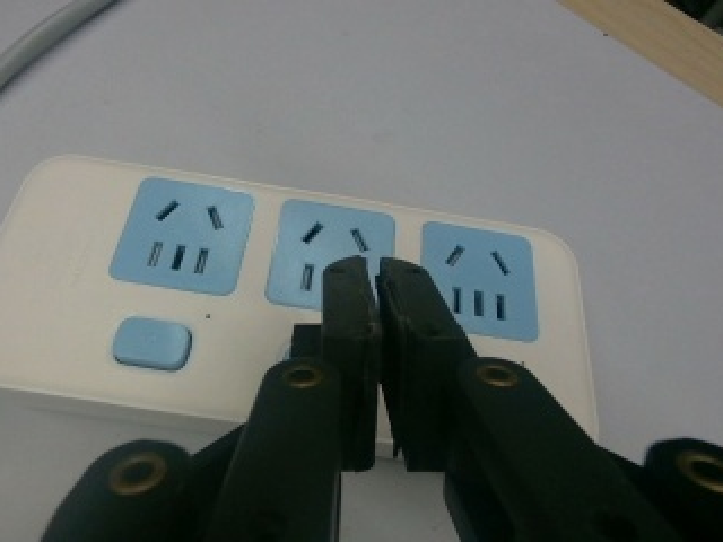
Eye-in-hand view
Looking at the point at [360, 242] and the blue switch at pixel [152, 342], what sits nearer the lens is the blue switch at pixel [152, 342].
Looking at the point at [615, 502] and the point at [93, 380], what sits nearer the lens is the point at [615, 502].
Looking at the point at [448, 204] and the point at [84, 333], what sits nearer the lens is the point at [84, 333].
From the look of it, the point at [396, 240] is 14.5 centimetres from the camera.
From where the picture was taken, the point at [233, 267] is about 13.2 centimetres away.
The straight-line distance between the point at [93, 380] and the blue switch at pixel [152, 342] is 1.6 centimetres.
